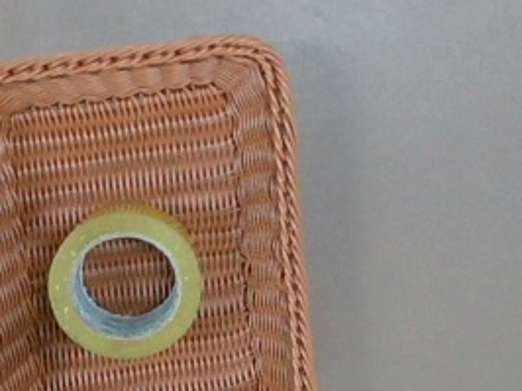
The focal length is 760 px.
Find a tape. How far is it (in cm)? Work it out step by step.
Position in the image: (108, 333)
Edge pixels: (48, 280), (201, 280)
Span in the image = 201 - 48 = 153 px
Actual span ≈ 11.2 cm
Distance = focal length × actual span / span in the image = 760 × 11.2 / 153 = 55.6 cm
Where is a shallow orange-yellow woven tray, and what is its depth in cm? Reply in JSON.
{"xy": [179, 126], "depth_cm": 58.6}
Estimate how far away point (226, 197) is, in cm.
59.6
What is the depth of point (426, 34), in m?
0.575
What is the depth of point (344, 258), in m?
0.604
